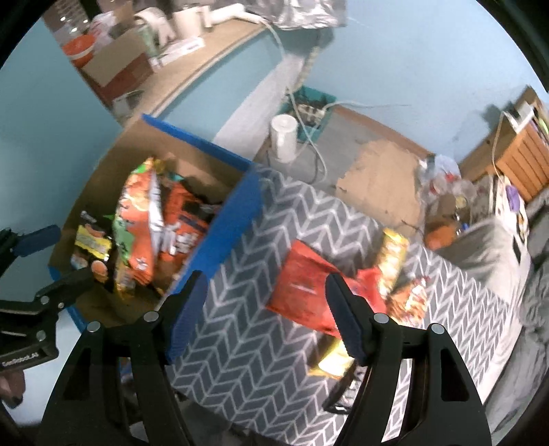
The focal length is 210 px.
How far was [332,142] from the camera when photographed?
113.7cm

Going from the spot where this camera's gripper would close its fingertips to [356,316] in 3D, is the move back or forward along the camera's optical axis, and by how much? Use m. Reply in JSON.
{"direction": "back", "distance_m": 0.055}

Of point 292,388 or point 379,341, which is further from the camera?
point 292,388

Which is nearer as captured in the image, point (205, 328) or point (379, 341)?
point (379, 341)

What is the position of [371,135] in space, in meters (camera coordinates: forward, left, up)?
(1.136, -0.671, 0.555)

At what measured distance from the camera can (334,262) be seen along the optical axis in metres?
0.281

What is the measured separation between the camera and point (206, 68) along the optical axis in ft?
1.394

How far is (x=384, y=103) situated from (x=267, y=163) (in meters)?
0.793

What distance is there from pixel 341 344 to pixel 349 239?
0.147 m

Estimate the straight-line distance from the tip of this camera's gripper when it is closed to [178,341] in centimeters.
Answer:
7.0

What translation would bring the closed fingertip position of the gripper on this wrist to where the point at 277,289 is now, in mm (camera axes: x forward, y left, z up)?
(135, -15, -49)

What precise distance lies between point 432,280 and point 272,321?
26.6cm

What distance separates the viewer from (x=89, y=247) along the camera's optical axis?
8.34 inches

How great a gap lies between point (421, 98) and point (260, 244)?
117.9cm

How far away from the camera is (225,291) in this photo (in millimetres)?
281

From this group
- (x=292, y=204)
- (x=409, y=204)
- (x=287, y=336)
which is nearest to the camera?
(x=287, y=336)

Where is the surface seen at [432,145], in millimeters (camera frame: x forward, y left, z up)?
(952, -1046, 488)

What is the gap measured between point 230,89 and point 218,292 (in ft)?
2.132

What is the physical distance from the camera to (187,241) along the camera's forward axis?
0.236 meters

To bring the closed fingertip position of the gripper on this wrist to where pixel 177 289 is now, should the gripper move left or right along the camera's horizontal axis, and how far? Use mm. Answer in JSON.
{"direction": "left", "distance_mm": 85}

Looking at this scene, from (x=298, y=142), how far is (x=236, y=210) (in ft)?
3.289

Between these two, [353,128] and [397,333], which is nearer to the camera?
[397,333]

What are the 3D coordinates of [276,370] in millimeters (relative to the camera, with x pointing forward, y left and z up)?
(242, -15, -205)

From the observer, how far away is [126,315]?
0.269 m

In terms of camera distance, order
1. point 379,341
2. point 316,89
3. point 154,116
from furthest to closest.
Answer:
point 316,89, point 154,116, point 379,341

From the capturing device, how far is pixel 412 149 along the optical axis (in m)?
1.067

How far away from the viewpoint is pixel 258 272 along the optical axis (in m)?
0.286
